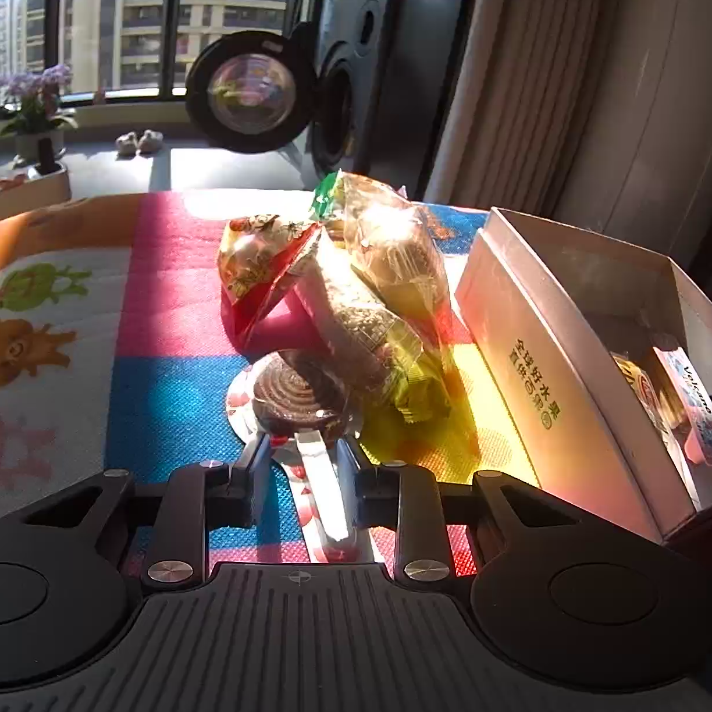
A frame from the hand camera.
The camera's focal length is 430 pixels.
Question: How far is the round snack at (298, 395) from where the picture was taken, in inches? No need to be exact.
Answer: 7 in

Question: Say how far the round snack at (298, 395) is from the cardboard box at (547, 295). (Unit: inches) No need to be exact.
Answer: 5 in

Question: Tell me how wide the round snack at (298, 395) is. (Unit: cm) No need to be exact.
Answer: 4 cm

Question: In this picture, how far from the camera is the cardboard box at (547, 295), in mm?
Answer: 180 mm

